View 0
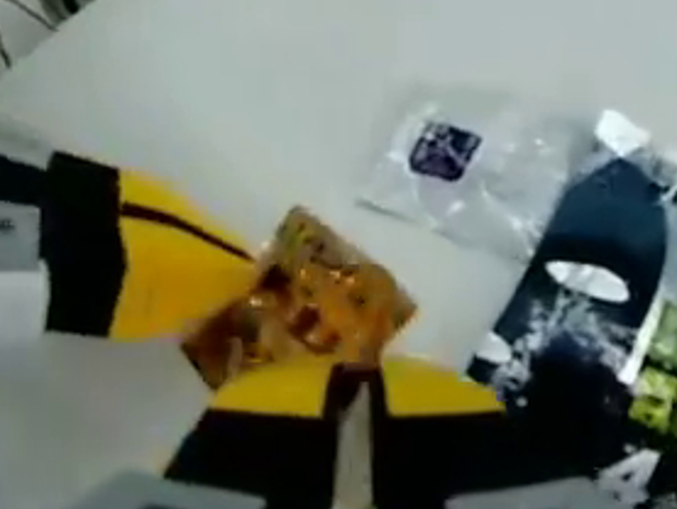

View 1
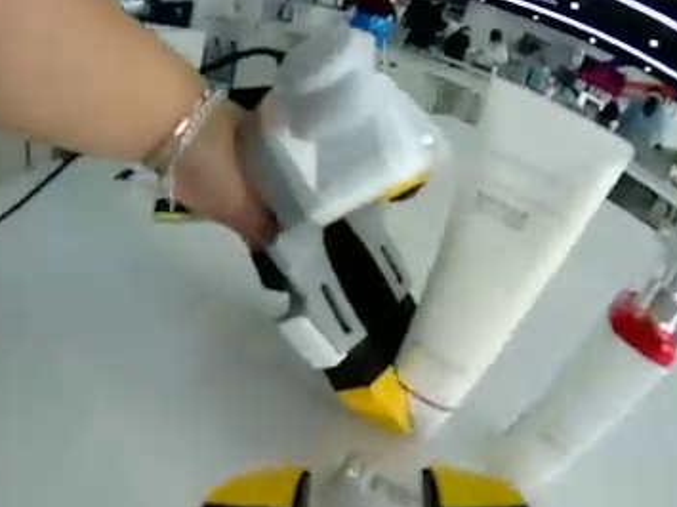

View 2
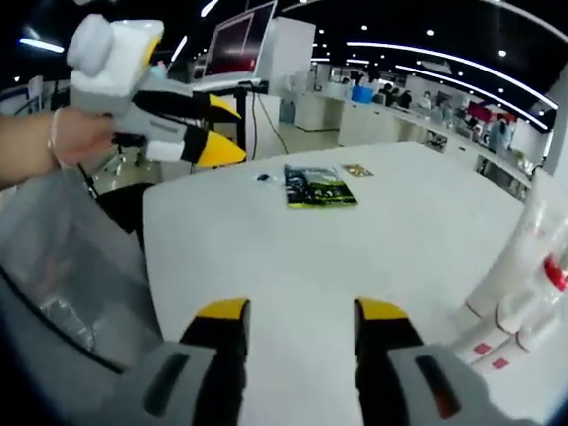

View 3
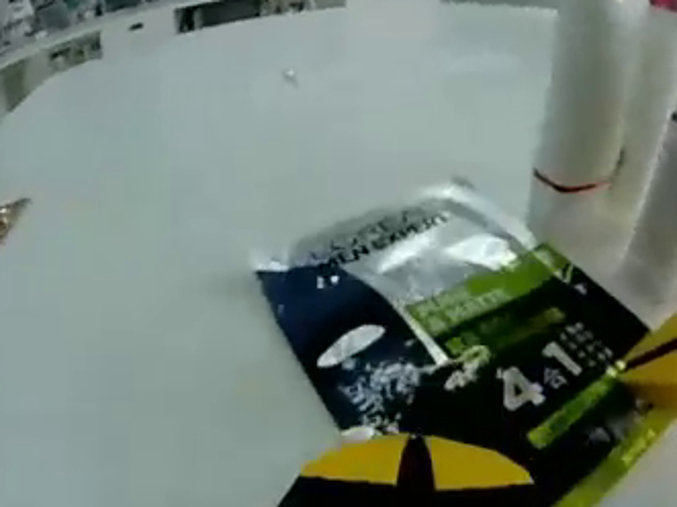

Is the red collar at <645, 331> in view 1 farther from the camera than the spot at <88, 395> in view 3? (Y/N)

N

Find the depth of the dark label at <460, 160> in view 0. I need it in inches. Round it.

7

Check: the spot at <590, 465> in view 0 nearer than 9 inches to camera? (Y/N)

Y

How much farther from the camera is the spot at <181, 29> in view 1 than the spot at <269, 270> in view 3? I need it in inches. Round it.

58

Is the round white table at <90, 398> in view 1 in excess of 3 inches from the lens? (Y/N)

Y

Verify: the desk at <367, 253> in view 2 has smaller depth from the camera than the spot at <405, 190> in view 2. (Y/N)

Y

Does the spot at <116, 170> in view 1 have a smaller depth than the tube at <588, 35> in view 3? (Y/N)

N

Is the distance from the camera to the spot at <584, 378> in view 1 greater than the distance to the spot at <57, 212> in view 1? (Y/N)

N

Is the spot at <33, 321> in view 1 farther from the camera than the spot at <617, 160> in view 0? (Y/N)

Y

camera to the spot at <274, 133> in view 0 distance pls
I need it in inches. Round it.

8

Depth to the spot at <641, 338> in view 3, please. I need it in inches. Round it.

5

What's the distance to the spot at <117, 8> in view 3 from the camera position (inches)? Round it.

110

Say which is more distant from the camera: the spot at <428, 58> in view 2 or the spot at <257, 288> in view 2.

spot at <428, 58> in view 2

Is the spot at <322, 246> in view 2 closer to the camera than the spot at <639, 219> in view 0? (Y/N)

N

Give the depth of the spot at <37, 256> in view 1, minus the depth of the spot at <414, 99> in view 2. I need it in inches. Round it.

-143

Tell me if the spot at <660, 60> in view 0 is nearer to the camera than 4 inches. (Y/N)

N

